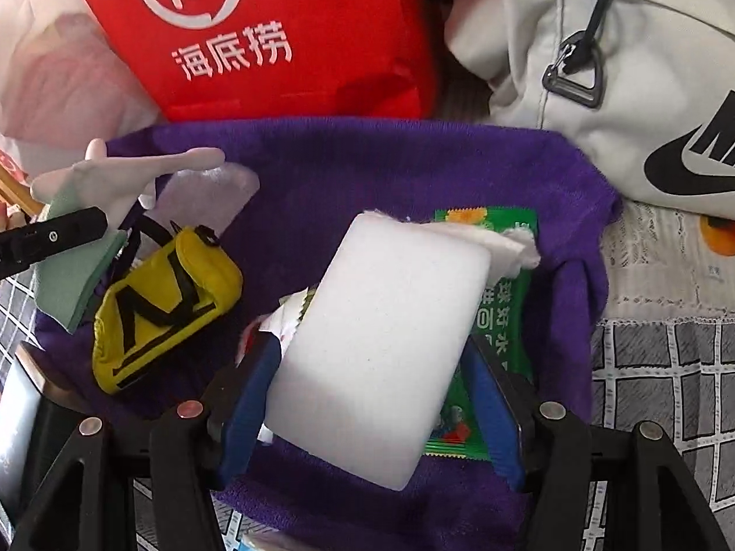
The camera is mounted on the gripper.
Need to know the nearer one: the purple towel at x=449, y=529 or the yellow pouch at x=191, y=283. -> purple towel
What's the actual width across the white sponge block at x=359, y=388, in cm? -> 4.7
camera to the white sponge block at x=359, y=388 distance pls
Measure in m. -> 0.095
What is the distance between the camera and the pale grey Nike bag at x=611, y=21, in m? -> 0.113
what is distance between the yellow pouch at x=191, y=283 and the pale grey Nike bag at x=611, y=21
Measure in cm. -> 25.4
